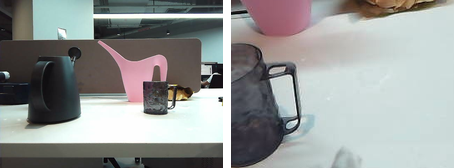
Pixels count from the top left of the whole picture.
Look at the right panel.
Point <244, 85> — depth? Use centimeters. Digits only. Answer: 34.8
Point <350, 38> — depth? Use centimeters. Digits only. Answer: 56.1
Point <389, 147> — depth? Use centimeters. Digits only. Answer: 37.7
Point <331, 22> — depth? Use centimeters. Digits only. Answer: 61.6
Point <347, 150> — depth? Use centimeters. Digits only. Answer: 38.4
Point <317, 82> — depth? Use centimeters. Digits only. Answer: 48.7
